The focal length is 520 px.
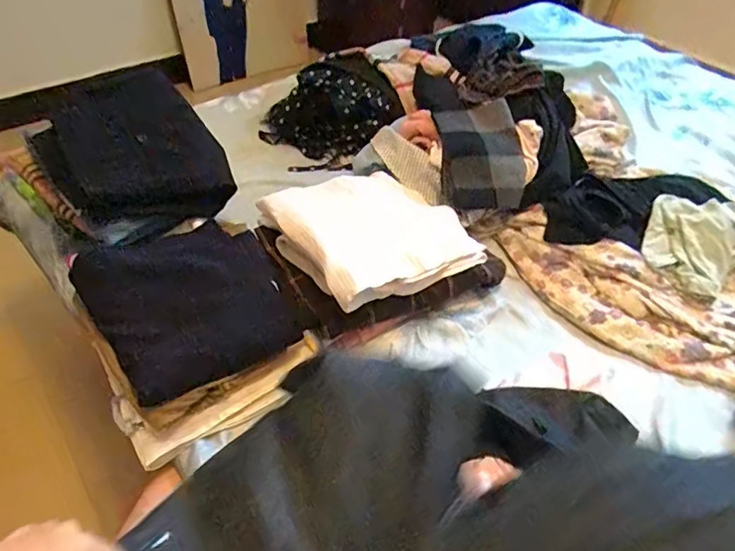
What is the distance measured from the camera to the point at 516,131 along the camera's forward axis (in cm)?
98.1

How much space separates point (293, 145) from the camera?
3.695ft

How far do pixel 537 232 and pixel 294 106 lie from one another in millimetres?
565

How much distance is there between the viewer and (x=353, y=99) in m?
1.10

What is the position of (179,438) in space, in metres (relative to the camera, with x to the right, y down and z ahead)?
(-0.241, 0.208, 0.665)

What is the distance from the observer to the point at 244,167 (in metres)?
1.11

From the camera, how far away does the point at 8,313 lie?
0.85 meters

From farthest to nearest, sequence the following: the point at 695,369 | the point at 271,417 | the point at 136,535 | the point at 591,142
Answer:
the point at 591,142, the point at 695,369, the point at 271,417, the point at 136,535

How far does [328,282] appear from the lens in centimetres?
72.9

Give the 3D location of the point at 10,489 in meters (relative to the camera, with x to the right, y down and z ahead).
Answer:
(-0.656, 0.393, 0.955)

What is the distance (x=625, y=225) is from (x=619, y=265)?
0.10 metres

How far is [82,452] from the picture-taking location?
979mm

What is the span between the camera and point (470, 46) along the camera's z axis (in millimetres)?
1202

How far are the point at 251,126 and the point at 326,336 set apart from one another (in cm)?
72.1

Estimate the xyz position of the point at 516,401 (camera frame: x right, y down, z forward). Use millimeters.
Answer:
(195, 165, 682)

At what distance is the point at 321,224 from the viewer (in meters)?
0.85

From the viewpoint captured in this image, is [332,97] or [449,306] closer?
[449,306]

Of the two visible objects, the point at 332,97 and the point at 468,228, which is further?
the point at 332,97

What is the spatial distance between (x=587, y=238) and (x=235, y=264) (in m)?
0.61

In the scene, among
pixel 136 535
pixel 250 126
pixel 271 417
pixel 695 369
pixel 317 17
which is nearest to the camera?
pixel 136 535

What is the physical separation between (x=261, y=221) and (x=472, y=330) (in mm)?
403

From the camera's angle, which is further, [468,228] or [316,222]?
[468,228]

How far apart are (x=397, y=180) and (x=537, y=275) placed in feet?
1.01
